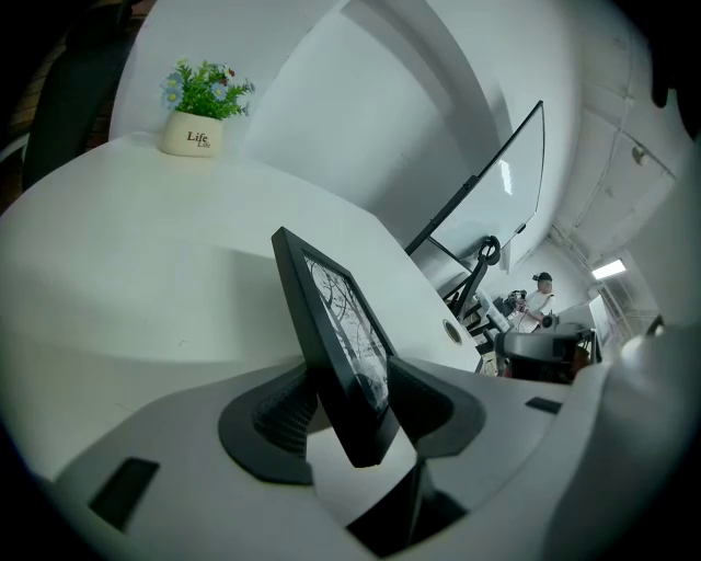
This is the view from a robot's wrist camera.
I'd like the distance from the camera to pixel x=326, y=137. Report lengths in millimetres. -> Looks like 485 mm.
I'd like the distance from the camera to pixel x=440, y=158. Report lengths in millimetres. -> Looks like 681 mm.
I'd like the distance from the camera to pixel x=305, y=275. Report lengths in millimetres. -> Looks like 112 mm.
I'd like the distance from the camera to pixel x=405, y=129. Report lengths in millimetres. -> Looks like 536 mm.
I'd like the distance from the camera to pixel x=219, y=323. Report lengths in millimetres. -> Looks like 93 mm.
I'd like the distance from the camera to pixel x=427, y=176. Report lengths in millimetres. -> Looks like 749 mm.
